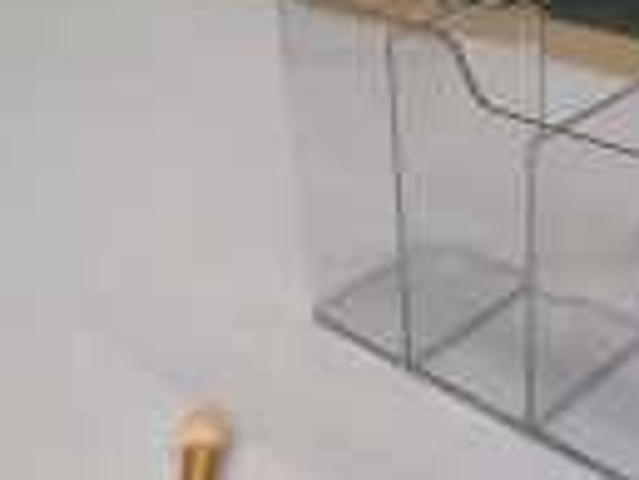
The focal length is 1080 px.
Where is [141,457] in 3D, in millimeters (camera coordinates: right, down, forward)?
(-44, 54, 277)

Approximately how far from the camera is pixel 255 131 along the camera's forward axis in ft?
1.46

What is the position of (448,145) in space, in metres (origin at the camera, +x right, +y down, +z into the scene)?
(0.030, -0.022, 0.247)

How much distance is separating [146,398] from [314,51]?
0.10m

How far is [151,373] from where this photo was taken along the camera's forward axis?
0.31 m

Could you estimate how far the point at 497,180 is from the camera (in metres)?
0.24

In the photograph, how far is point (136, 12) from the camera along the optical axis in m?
0.59

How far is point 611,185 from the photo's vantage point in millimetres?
215

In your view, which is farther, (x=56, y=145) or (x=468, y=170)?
(x=56, y=145)

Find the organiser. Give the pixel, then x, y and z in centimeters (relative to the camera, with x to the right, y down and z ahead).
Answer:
(562, 225), at (5.3, -0.3, 23.0)

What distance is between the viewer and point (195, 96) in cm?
48.5

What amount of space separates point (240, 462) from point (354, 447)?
1.11 inches

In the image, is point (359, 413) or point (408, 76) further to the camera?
point (359, 413)

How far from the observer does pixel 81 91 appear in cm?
49.7

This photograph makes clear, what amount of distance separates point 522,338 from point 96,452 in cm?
11.0

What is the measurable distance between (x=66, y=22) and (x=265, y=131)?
0.19m

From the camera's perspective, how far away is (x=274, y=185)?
0.40 meters

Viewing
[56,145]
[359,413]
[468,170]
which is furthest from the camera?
[56,145]
